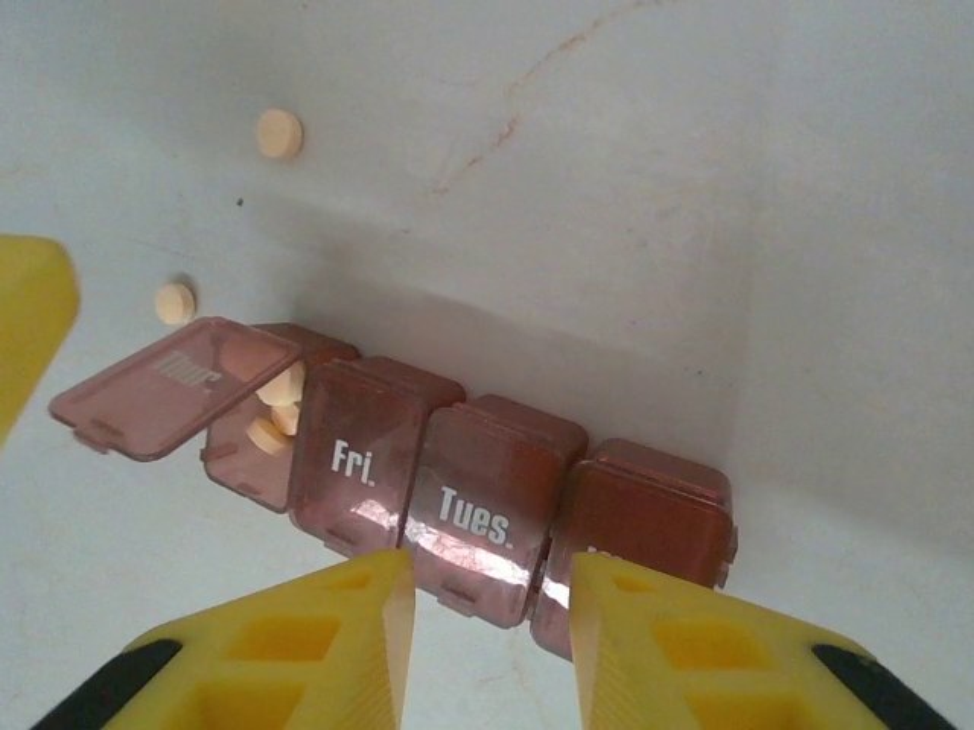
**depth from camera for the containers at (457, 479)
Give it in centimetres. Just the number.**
11.1

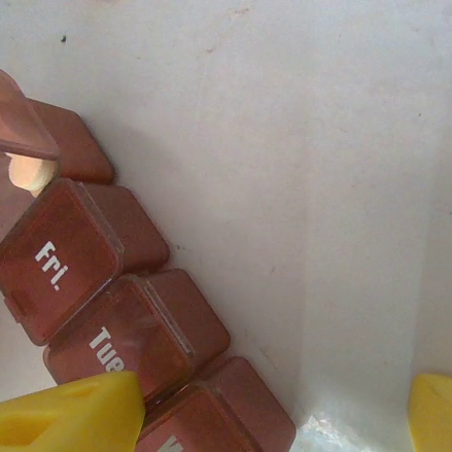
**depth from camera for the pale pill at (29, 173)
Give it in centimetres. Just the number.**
9.4

